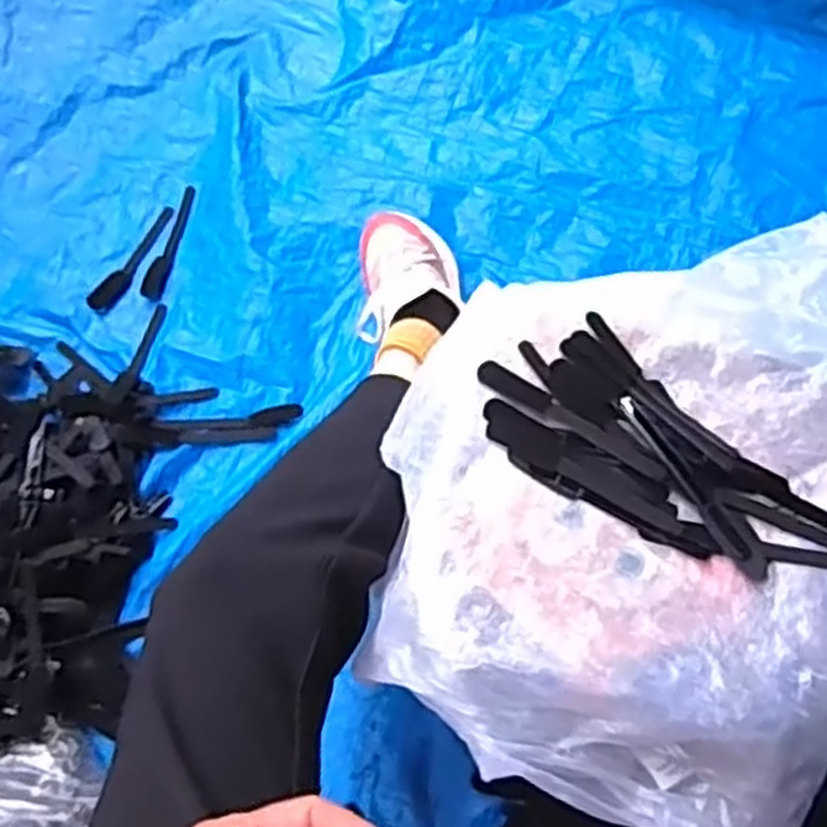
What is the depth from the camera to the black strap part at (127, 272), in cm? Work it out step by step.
Edges: (173, 212), (89, 308)
Physical size parallel to the image plane ~ 13.5 cm
Size in pixels = sqrt((173 - 89)**2 + (308 - 212)**2) = 128 px
Focal length ~ 910 px
Distance from the camera = focal length * physical size / size in pixels = 910 * 13.5 / 128 = 96.0 cm
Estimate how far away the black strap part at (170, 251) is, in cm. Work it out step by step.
Edges: (193, 187), (148, 300)
Physical size parallel to the image plane ~ 12.8 cm
Size in pixels = sqrt((193 - 148)**2 + (300 - 187)**2) = 122 px
Distance from the camera = focal length * physical size / size in pixels = 910 * 12.8 / 122 = 95.5 cm
